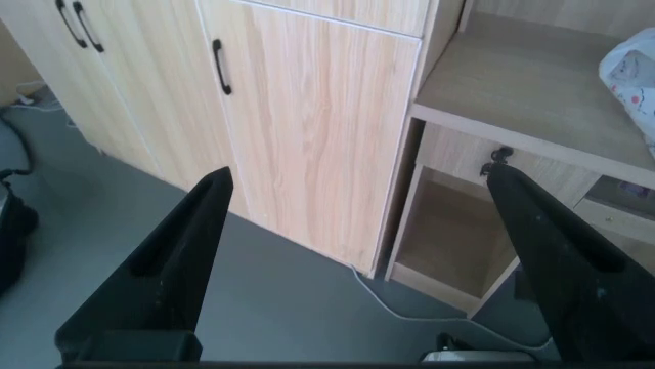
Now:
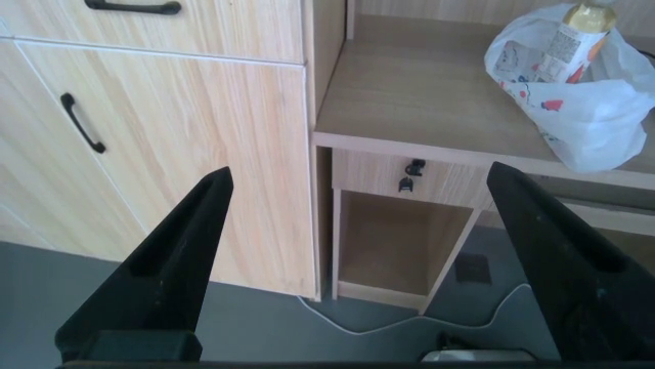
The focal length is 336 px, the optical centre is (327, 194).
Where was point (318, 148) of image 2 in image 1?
[413, 120]
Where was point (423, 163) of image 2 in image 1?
[510, 151]
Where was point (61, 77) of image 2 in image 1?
[218, 24]
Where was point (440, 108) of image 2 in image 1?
[540, 104]
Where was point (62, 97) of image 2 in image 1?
[213, 42]
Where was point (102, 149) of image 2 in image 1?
[229, 92]
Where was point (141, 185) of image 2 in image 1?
[250, 129]
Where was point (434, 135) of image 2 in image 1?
[529, 126]
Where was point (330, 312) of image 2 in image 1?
[379, 290]
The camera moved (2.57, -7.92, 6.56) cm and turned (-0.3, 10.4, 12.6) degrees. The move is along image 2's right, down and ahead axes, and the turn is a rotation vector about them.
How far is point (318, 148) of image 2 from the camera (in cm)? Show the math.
Match in image 1: (413, 120)
Lens distortion: small
With the camera's turn undone = (413, 120) rotated by (0.3, -10.4, -12.6) degrees = (333, 110)
Shift in y = 110 - 148 = -38 px
Pixels from centre = 110 - 194 = -84 px
Depth = (focal length * move down - pixels from centre * move ahead) / shift = (336 * (-7.92) - (-84) * 6.56) / (-38) = (-2661.12 - (-551.04)) / (-38) = -2110.08 / (-38) = 55.5 cm
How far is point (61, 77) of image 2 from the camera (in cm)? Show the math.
Match in image 1: (218, 24)
Lens distortion: small
With the camera's turn undone = (218, 24) rotated by (0.3, -10.4, -12.6) degrees = (106, 44)
Shift in x = 106 - 61 = 45 px
Pixels from centre = 106 - 327 = -221 px
Depth = (focal length * move right - pixels from centre * move ahead) / shift = (336 * 2.57 - (-221) * 6.56) / 45 = (863.52 - (-1449.76)) / 45 = 2313.28 / 45 = 51.4 cm
